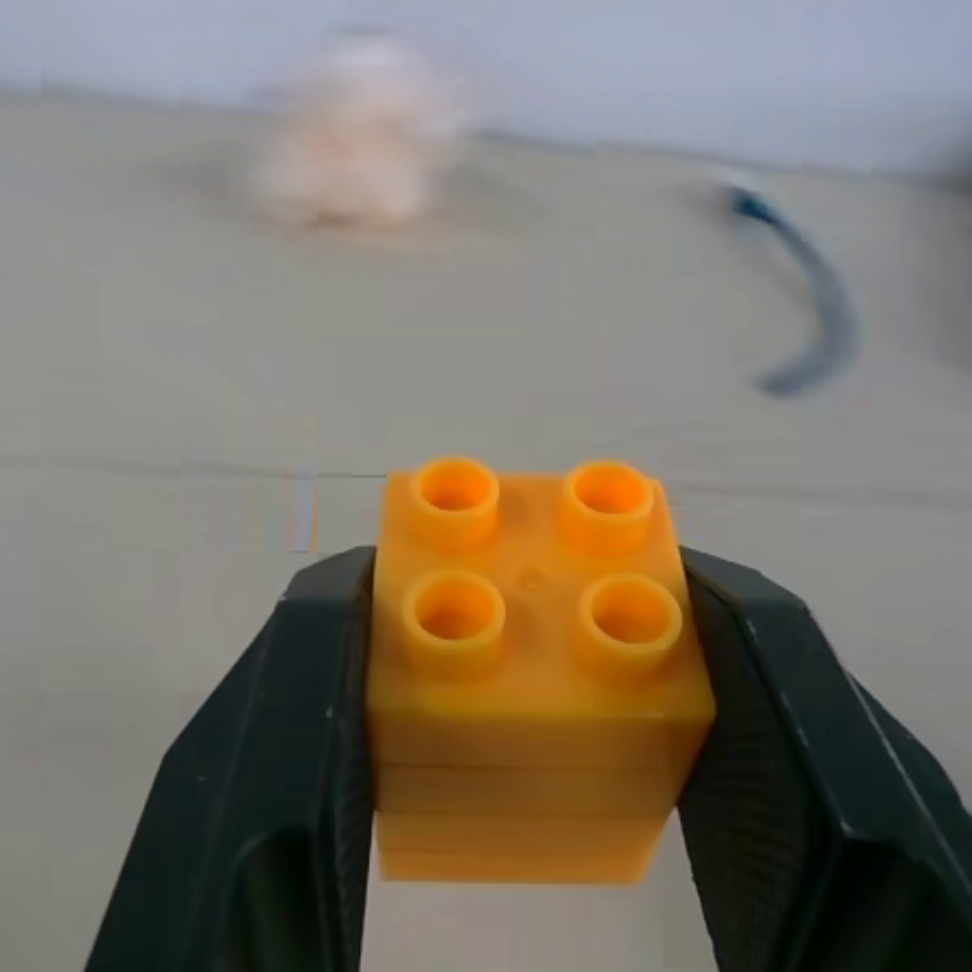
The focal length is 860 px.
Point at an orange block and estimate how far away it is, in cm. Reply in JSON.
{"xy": [525, 670], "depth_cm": 7.7}
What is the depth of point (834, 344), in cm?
35.2
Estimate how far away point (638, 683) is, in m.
0.08
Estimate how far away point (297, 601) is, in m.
0.08
